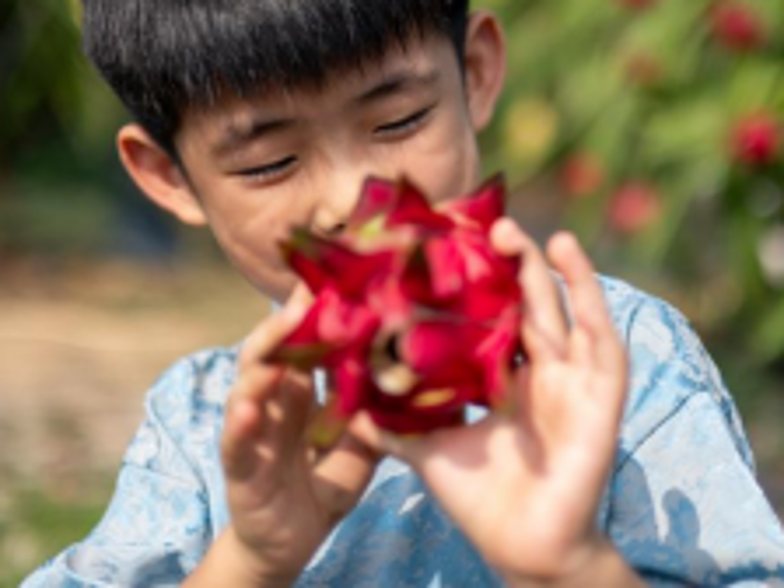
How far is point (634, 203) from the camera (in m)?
4.004
